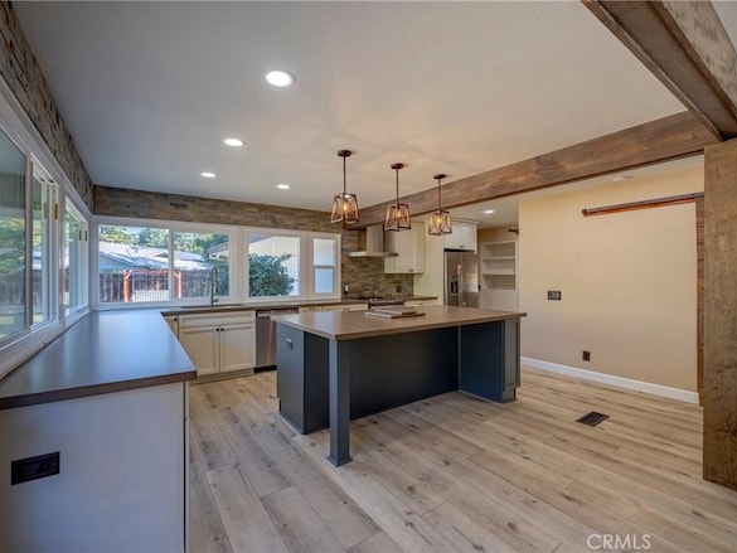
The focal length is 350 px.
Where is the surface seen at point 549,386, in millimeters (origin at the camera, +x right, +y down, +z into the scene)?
(2007, 1216, 3978)

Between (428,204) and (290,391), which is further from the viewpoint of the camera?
(428,204)

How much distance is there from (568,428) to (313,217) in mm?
4202

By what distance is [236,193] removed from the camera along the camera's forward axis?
4.40 meters

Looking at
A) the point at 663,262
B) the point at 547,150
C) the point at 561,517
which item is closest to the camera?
the point at 561,517

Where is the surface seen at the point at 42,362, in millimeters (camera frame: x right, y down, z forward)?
(-1439, 378, 1534)

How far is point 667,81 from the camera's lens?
1.39 m

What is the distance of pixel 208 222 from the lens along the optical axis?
4664mm

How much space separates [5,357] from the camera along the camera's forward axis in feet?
4.57

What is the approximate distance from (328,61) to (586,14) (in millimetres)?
1093

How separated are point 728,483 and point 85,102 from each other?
4365mm

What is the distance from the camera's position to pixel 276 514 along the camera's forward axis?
1.86m

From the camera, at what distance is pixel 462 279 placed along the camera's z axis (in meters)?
6.42

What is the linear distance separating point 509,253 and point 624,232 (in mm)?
3175

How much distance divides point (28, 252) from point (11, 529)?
1218 mm

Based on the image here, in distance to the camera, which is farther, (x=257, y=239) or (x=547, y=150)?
(x=257, y=239)

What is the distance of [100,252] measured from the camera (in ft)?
13.1

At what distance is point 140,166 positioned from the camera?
331cm

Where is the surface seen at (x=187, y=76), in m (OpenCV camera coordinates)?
(-0.94, -1.04, 1.82)

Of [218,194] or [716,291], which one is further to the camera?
[218,194]

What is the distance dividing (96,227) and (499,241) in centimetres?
650

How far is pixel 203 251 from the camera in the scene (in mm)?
4663

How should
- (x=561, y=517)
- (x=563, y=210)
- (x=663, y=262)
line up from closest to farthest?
(x=561, y=517)
(x=663, y=262)
(x=563, y=210)
